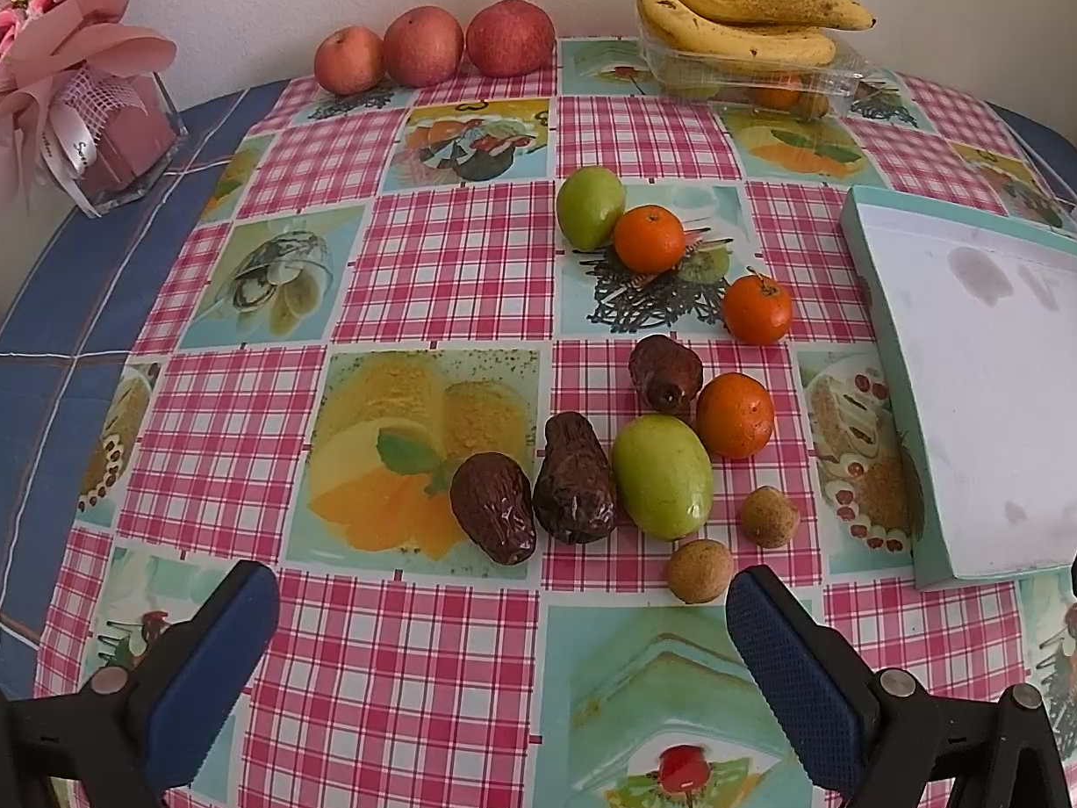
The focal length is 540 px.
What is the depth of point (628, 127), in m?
0.343
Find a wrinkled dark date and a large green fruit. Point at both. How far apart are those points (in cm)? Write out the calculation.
Wrinkled dark date: at (491, 500), depth ≈ 20.1 cm
Large green fruit: at (662, 464), depth ≈ 19.3 cm
Offset in the image plane ≈ 6.5 cm
Depth offset = 20.1 - 19.3 = 0.8 cm
Distance = √(offset in the image plane² + depth offset²) = √(6.5² + 0.8²) = 6.5 cm
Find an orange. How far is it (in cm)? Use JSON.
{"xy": [735, 416], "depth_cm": 20.6}
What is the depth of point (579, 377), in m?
0.257
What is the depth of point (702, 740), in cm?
16.8
